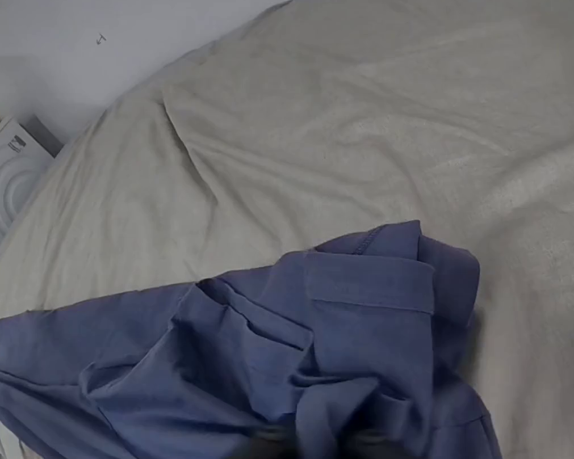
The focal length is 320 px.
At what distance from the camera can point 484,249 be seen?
0.141 meters

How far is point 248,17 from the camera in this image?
3.108 ft

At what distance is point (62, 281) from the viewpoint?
1.198 feet

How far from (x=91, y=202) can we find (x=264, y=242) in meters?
0.388

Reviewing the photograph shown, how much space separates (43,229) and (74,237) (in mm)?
248

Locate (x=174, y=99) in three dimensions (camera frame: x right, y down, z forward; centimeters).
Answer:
(-20.7, -23.9, 54.4)

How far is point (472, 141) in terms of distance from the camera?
186mm

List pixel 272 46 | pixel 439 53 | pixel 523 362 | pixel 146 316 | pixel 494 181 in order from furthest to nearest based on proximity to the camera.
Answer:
pixel 272 46
pixel 439 53
pixel 146 316
pixel 494 181
pixel 523 362

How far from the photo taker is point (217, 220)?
0.261 meters

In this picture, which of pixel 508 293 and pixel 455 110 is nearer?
pixel 508 293

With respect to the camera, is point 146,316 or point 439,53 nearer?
point 146,316

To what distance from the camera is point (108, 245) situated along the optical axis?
0.343 metres

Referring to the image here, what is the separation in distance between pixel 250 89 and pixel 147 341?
32.1 centimetres

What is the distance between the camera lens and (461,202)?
16.5 cm

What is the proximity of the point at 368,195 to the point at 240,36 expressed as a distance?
2.288ft

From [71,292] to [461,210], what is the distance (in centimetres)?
40.8

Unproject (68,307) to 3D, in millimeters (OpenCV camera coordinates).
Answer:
(-247, 77, 303)

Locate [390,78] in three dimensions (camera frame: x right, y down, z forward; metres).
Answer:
(0.090, -0.141, 0.267)

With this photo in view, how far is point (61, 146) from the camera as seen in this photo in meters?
1.442

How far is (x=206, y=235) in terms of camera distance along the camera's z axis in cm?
25.7

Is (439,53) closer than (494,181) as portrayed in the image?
No

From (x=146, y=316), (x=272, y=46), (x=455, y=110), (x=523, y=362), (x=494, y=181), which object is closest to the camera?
(x=523, y=362)
